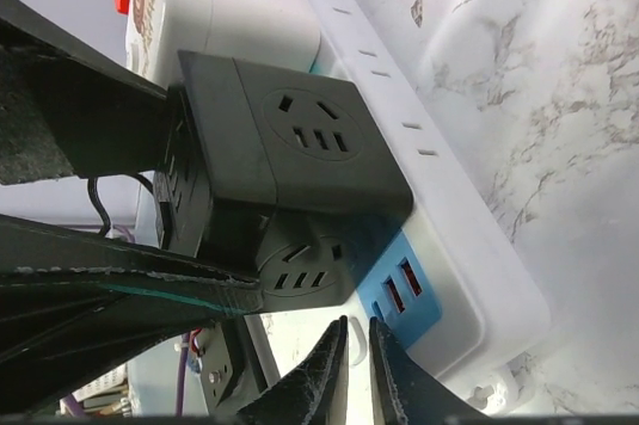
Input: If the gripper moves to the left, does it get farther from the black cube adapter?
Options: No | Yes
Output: No
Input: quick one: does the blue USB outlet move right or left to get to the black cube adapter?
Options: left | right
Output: left
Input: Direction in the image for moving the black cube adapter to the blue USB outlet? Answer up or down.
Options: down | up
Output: down
